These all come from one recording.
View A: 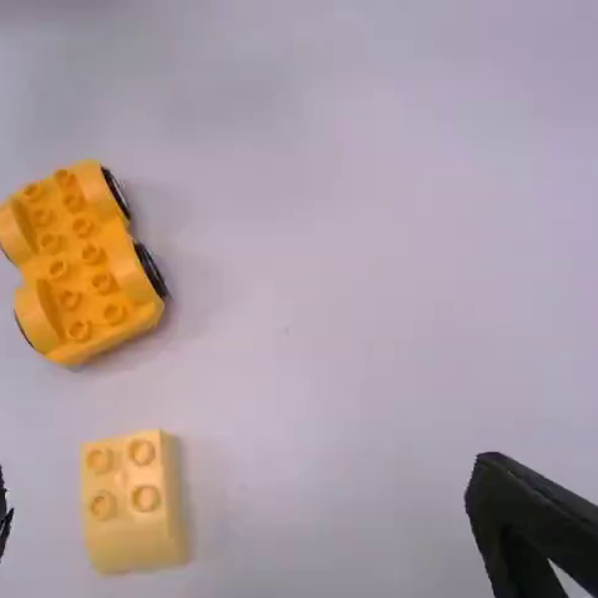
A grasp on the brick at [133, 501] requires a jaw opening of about 0.036 m.
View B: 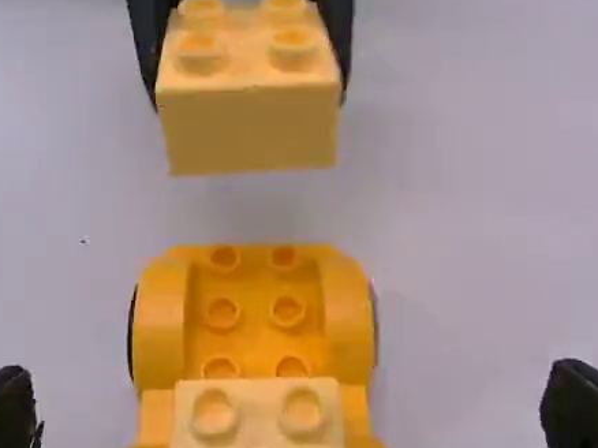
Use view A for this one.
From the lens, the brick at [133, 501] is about 0.168 m away.
